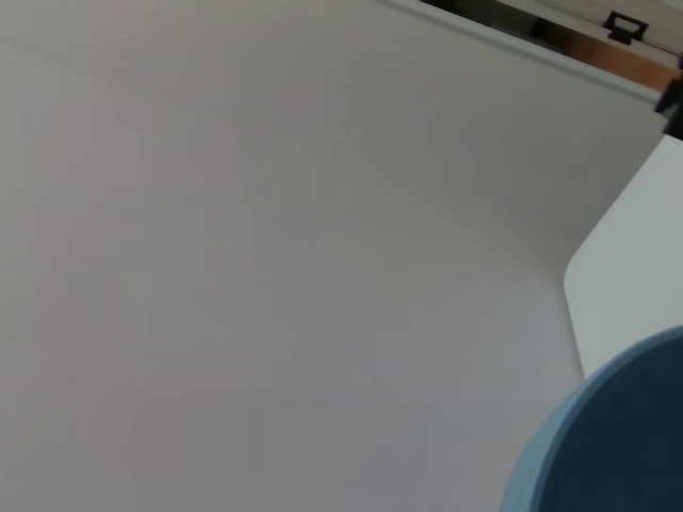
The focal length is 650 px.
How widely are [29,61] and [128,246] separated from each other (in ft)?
0.96

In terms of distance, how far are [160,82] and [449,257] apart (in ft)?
1.26

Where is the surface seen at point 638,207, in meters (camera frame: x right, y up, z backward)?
(0.279, 0.047, -0.602)

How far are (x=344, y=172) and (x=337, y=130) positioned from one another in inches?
3.23

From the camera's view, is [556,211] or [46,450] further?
[556,211]

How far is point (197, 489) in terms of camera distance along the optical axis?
427 millimetres

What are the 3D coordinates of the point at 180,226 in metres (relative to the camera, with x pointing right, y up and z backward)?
(-0.141, 0.030, -0.598)

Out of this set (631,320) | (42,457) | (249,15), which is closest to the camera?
(42,457)

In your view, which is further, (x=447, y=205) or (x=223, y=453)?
(x=447, y=205)

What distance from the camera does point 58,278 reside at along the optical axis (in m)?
0.52

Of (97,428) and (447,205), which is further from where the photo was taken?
(447,205)

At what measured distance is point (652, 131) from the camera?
106.1 centimetres

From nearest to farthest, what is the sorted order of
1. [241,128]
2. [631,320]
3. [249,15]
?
[631,320] → [241,128] → [249,15]

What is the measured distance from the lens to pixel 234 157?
693 mm

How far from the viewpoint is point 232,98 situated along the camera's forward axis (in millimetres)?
772

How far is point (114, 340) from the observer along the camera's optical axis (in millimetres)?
491

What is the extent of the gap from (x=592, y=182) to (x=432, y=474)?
1.809 ft

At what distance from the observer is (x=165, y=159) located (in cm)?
65.9

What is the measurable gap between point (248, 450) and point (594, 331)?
0.35 metres

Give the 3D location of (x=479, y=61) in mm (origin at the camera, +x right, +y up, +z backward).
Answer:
(238, 324, -1073)

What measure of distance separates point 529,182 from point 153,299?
0.52 metres

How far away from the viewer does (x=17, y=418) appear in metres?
0.43

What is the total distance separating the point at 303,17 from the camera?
98.9cm
